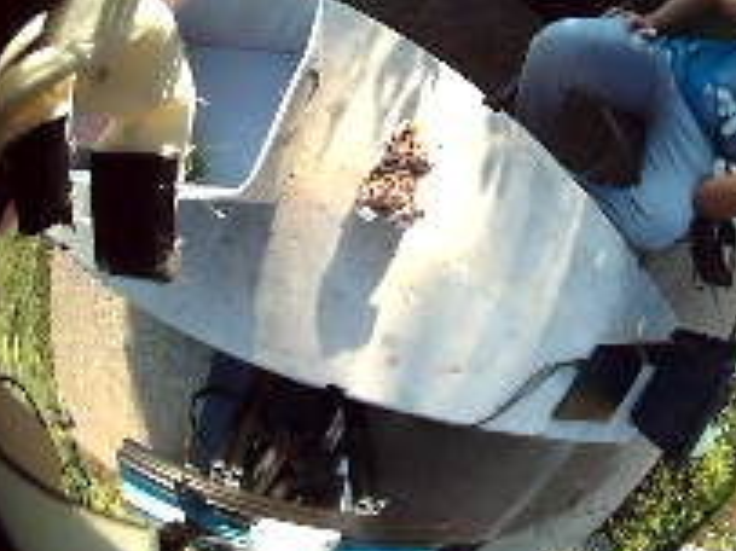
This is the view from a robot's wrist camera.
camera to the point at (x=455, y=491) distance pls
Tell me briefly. 1266 mm or so.
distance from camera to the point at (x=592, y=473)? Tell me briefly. It's about 1486 mm away.
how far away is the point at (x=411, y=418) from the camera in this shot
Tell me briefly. 1125 mm or so.
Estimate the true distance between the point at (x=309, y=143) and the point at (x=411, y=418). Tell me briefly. Approximately 1144 mm.
